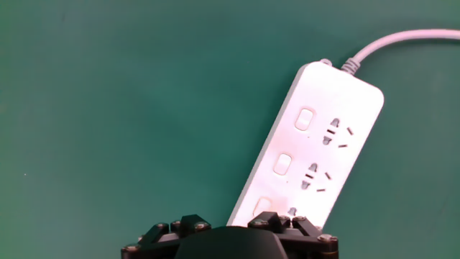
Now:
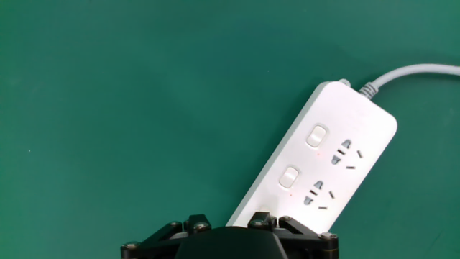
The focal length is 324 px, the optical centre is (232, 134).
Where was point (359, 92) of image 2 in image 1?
[340, 69]
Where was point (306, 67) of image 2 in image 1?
[285, 52]
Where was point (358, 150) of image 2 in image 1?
[347, 128]
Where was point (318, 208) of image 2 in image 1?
[317, 191]
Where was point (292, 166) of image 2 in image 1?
[285, 153]
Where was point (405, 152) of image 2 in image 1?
[397, 123]
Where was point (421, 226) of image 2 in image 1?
[424, 195]
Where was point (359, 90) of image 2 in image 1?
[341, 67]
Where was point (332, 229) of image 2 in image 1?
[333, 210]
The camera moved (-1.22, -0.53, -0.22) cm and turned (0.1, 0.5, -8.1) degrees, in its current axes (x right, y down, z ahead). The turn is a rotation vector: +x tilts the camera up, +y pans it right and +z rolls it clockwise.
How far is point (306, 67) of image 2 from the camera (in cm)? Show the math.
Same point in image 1: (285, 52)
Lens distortion: small
Corrected for the turn = (285, 52) rotated by (-0.1, -0.5, 8.1) degrees = (293, 61)
Parallax in x = 293 − 306 = -13 px
Pixels from centre = 293 − 232 = 61 px
Depth = (focal length × move right − pixels from centre × move ahead) ÷ parallax = (324 × (-1.22) − 61 × (-0.22)) ÷ (-13) = (-395.28 − (-13.42)) ÷ (-13) = -381.86 ÷ (-13) = 29.4 cm
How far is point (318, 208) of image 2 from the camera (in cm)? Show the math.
Same point in image 1: (317, 191)
Lens distortion: small
Corrected for the turn = (317, 191) rotated by (-0.1, -0.5, 8.1) degrees = (305, 203)
Parallax in x = 305 − 318 = -13 px
Pixels from centre = 305 − 232 = 73 px
Depth = (focal length × move right − pixels from centre × move ahead) ÷ parallax = (324 × (-1.22) − 73 × (-0.22)) ÷ (-13) = (-395.28 − (-16.06)) ÷ (-13) = -379.22 ÷ (-13) = 29.2 cm
